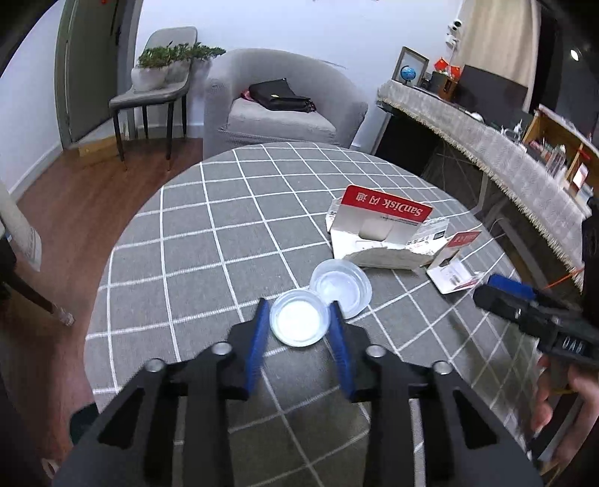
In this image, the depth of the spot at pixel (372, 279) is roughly 6.5 inches.
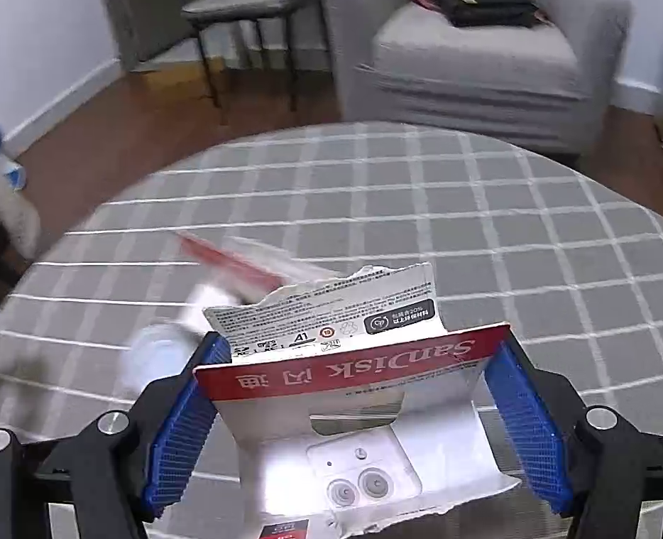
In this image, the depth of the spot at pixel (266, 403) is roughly 4.3 inches.
